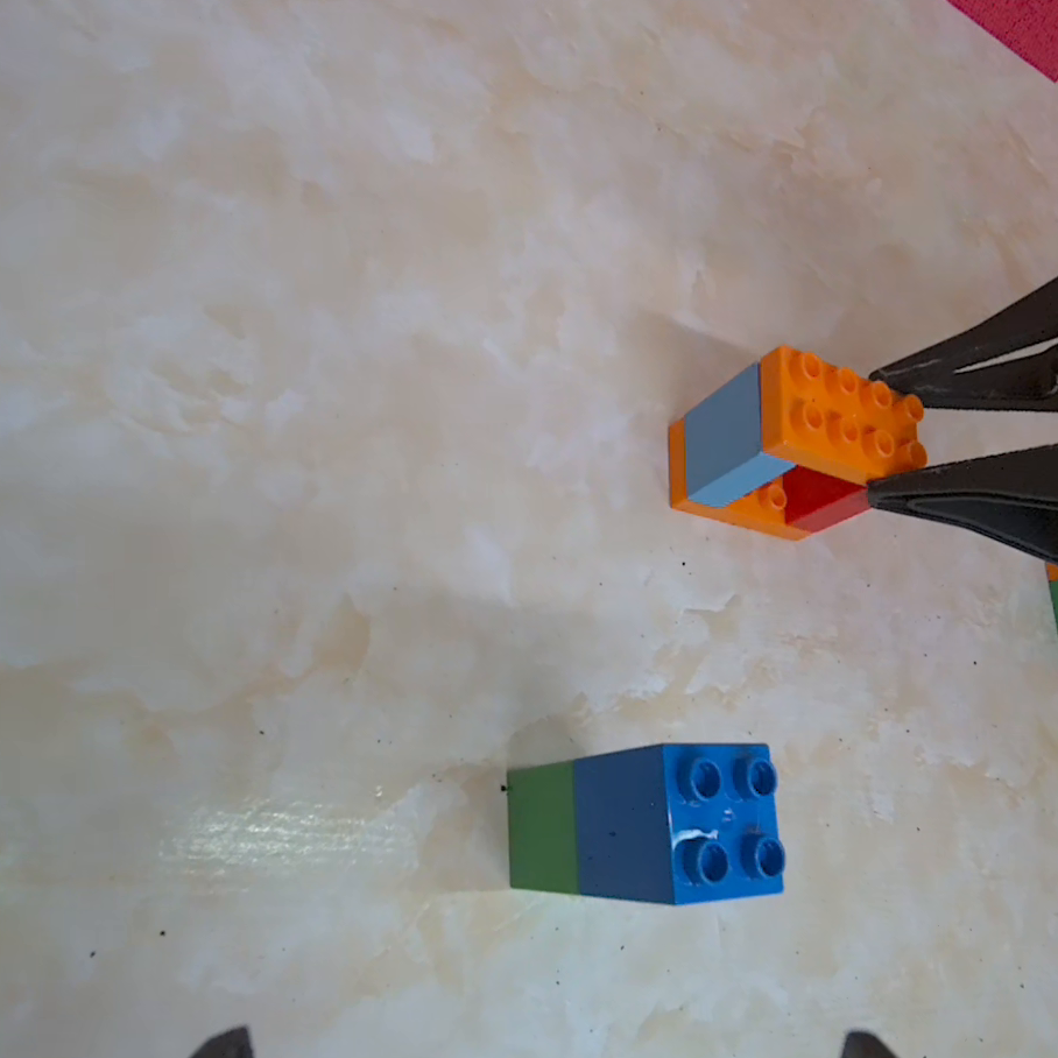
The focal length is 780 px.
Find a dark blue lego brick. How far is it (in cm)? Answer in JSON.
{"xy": [672, 804], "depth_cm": 16.7}
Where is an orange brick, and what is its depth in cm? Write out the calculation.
Position in the image: (836, 425)
Opposite edges: (825, 473), (855, 375)
Size in pixels = √((855 − 825)² + (473 − 375)²) = 102 px
Actual size ≈ 3.4 cm
Depth = focal length × actual size / size in pixels = 780 × 3.4 / 102 = 26.0 cm
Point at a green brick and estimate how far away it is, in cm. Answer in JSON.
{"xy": [541, 790], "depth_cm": 21.6}
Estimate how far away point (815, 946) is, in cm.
27.7
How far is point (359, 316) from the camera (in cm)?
24.4
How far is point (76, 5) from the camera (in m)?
0.221
